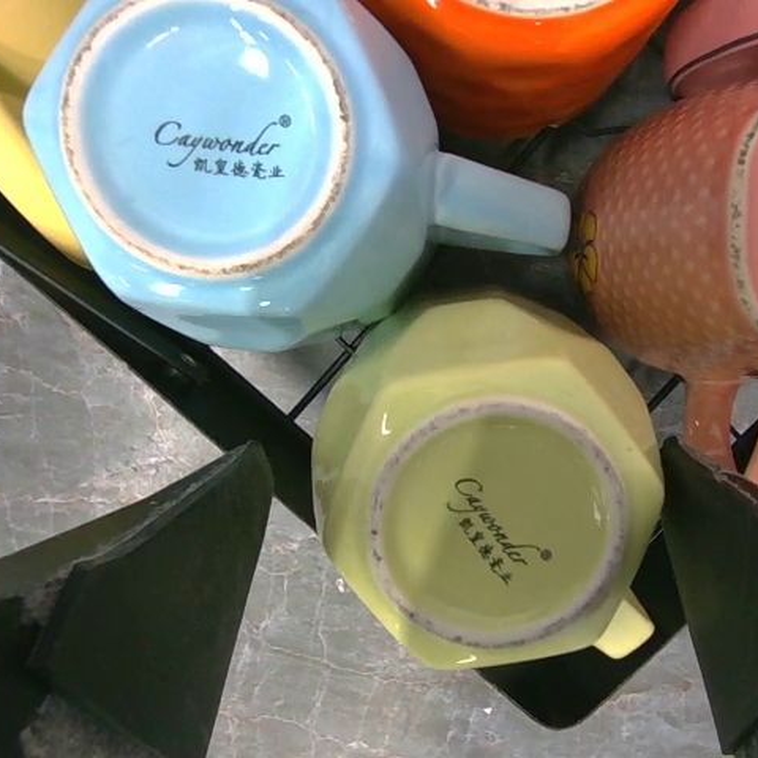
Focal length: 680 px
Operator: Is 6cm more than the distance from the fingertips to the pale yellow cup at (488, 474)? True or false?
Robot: True.
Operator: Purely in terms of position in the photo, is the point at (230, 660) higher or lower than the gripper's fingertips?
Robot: Lower.
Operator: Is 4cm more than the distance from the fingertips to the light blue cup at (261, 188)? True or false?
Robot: False.
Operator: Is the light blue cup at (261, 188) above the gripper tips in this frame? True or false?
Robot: True.
